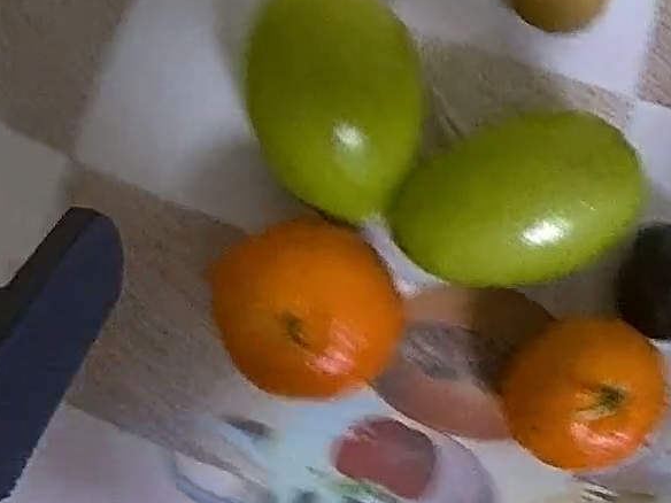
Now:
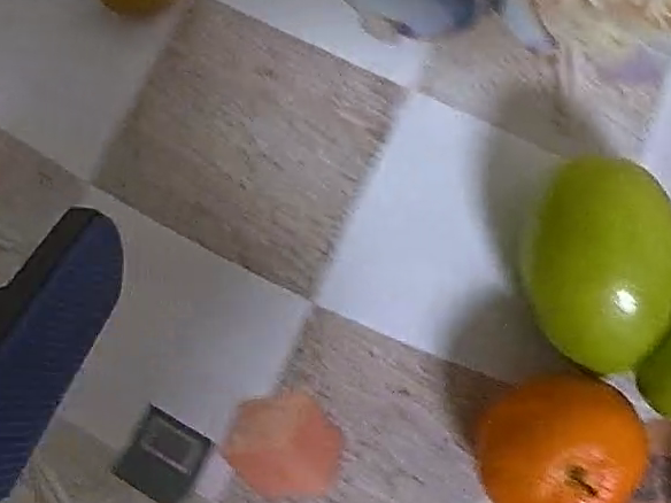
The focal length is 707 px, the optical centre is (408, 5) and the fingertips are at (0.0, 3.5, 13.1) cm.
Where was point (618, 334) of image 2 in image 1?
[343, 171]
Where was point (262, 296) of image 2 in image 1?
[28, 156]
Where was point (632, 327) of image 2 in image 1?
[358, 163]
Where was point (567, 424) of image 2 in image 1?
[278, 268]
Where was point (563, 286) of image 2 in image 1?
[277, 119]
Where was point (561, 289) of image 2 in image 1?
[276, 123]
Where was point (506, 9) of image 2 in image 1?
out of view
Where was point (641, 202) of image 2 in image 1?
[362, 25]
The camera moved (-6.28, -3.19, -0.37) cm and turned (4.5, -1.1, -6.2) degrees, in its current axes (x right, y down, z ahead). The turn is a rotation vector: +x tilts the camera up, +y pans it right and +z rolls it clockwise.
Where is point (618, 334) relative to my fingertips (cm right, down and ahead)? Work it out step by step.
Match in image 1: (343, 171)
Lens distortion: too large to triangulate
Depth ≈ 14.0 cm
Right of the camera ≈ 4.7 cm
Down from the camera ≈ 7.3 cm
Offset = (right, down, depth) - fingertips = (4.7, 7.3, 14.0) - (0.0, 3.5, 13.1) = (4.7, 3.8, 0.9) cm
Is that point where the fingertips would close? no
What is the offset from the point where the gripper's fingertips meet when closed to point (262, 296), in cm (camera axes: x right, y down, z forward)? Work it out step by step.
Match in image 1: (28, 156)
Lens distortion: too large to triangulate
Depth ≈ 16.4 cm
Right of the camera ≈ -3.7 cm
Down from the camera ≈ 7.3 cm
Offset = (right, down, depth) - fingertips = (-3.7, 7.3, 16.4) - (0.0, 3.5, 13.1) = (-3.7, 3.8, 3.3) cm
Is that point where the fingertips would close? no
